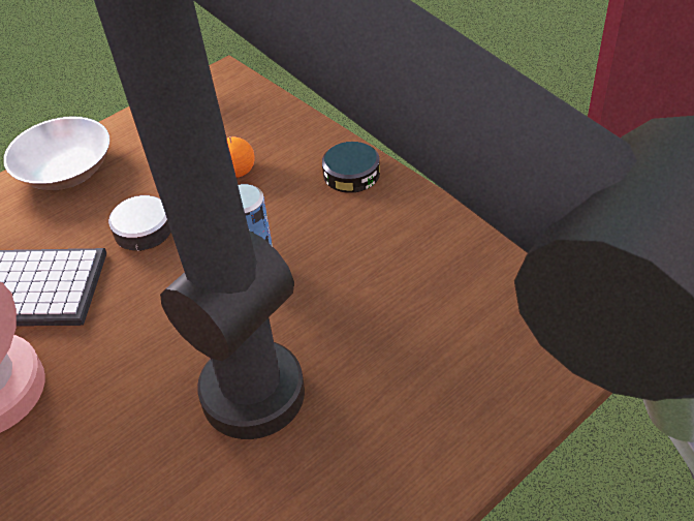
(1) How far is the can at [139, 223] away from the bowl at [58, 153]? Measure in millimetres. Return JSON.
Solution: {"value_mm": 269}
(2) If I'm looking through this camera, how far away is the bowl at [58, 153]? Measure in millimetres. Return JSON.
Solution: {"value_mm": 1303}
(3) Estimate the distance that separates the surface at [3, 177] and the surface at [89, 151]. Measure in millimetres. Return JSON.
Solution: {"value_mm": 138}
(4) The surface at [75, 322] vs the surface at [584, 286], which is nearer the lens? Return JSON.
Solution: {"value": "surface at [584, 286]"}
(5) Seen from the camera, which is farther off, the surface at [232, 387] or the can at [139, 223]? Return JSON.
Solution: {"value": "can at [139, 223]"}
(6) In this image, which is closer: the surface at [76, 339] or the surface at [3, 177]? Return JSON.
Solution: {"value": "surface at [76, 339]"}
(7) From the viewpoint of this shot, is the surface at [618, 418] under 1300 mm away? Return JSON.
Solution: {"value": false}
